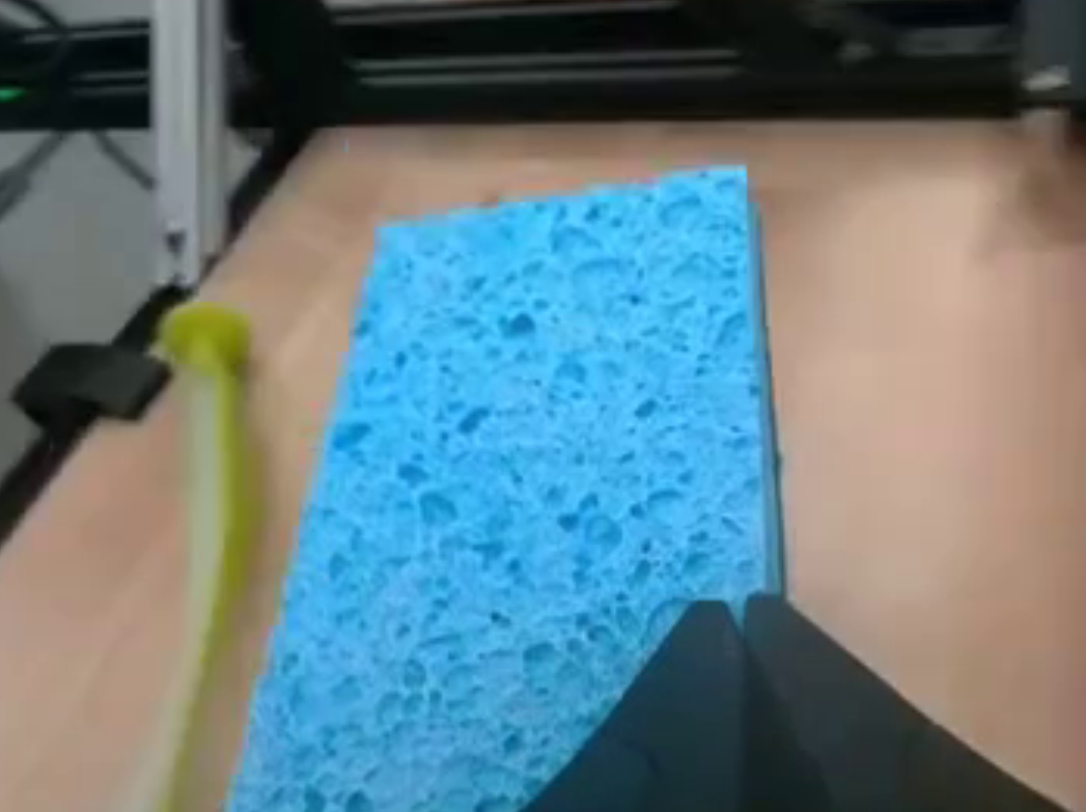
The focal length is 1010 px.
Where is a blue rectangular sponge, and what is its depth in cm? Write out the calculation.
Pixel: (546, 499)
Edge pixels: (304, 517), (774, 495)
Size in pixels = √((774 - 304)² + (517 - 495)²) = 471 px
Real size ≈ 6.2 cm
Distance = focal length × real size / size in pixels = 1010 × 6.2 / 471 = 13.3 cm
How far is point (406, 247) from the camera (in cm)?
16.5
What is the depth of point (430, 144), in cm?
42.5
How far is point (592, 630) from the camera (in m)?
0.117
